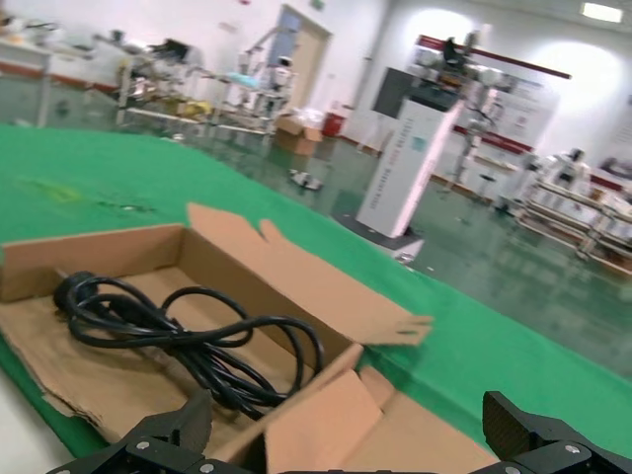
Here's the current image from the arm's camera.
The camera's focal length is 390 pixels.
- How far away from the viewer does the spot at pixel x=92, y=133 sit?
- It's roughly 78.0cm from the lens.
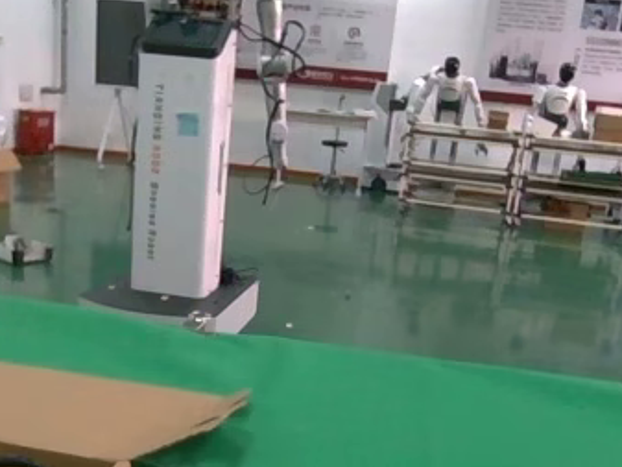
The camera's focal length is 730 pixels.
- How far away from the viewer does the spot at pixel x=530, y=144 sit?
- It's roughly 638.5cm from the lens.
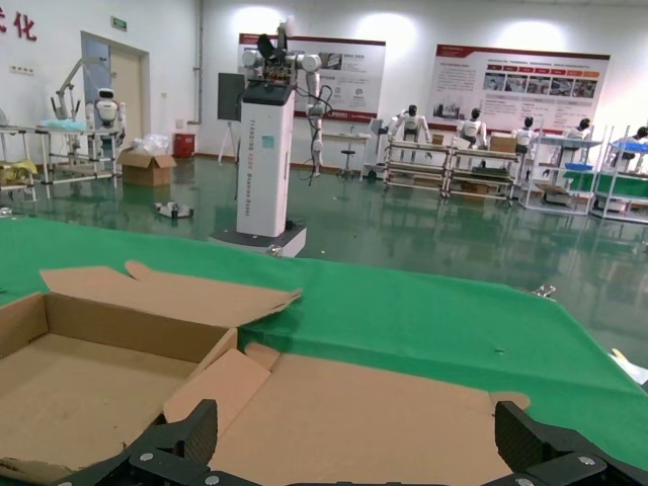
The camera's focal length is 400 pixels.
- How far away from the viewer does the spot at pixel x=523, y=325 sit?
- It's roughly 60.7cm from the lens.
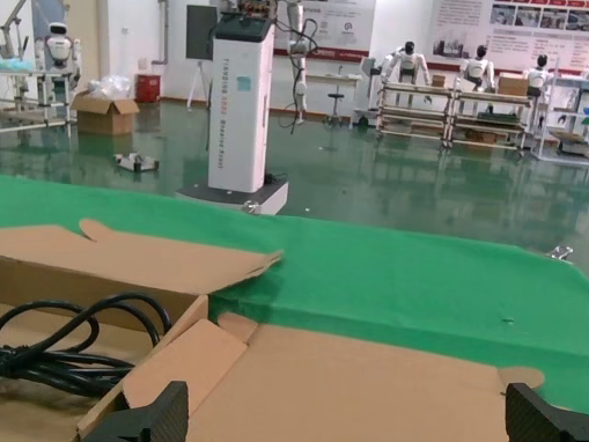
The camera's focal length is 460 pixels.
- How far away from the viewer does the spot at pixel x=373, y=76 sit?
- It's roughly 658.6cm from the lens.
